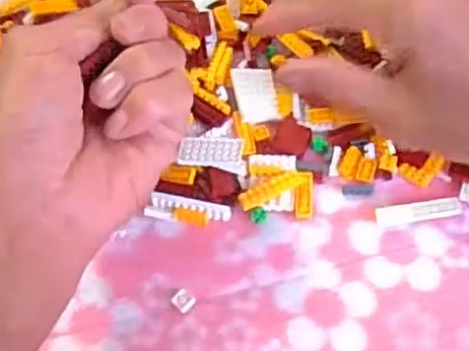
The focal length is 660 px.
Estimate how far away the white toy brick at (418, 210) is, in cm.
31.8
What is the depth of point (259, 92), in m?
0.36
